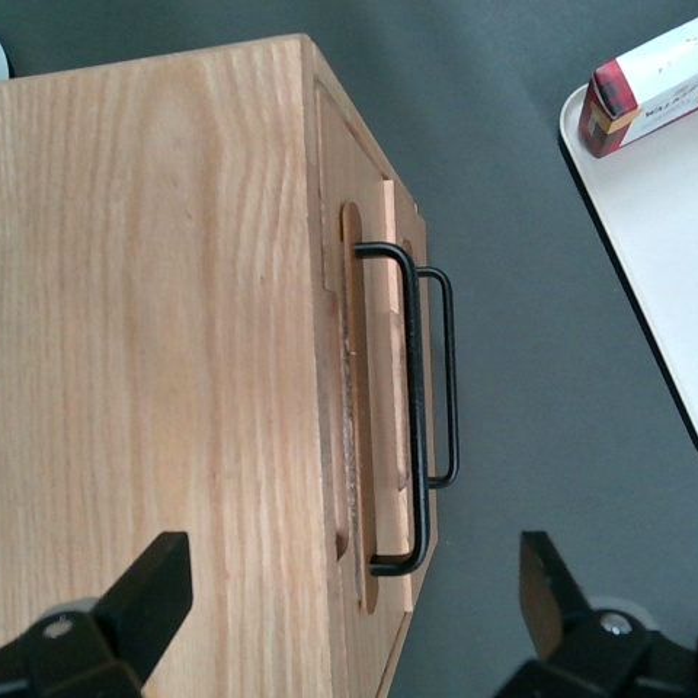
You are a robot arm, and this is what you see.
Q: sideways offset the drawer located at (x=375, y=291) vs gripper
A: Maybe 0.3 centimeters right.
Q: If the end effector should aim straight at the handle located at (x=418, y=409), what in-plane move is needed?
A: Go 2.5 centimeters right and 0.7 centimeters up.
Q: up or down, end-effector frame, gripper line to the drawer located at (x=375, y=291), how far
A: Just 6.4 centimeters up.
Q: How far does the arm still need to advance before the fingertips are even with the handle located at (x=418, y=409)?
A: Estimated 12.7 centimeters.
